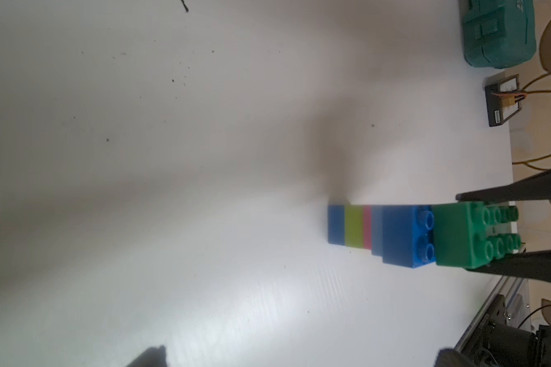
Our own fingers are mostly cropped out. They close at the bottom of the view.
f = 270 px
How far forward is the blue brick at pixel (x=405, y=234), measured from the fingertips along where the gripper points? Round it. 8 cm
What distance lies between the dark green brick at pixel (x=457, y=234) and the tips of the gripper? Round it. 11 cm
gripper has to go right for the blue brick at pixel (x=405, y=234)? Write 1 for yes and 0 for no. 1
